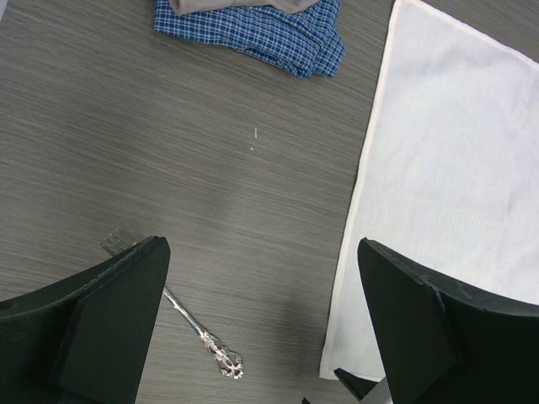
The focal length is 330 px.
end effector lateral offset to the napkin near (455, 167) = 250 mm to the right.
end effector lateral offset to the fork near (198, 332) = 70 mm to the left.
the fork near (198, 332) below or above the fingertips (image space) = Below.
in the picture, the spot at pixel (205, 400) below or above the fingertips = Below.
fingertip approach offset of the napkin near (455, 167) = 231 mm.
